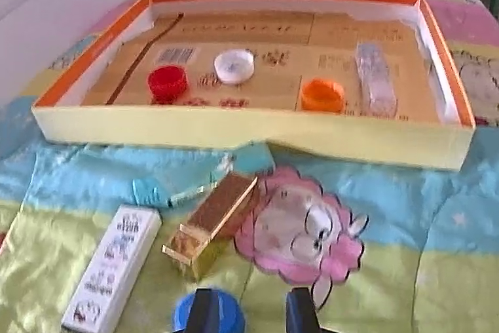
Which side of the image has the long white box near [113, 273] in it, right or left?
left

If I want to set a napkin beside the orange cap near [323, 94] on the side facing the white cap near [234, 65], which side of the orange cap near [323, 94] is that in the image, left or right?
left

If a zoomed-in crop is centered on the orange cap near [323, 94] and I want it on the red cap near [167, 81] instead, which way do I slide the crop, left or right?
left

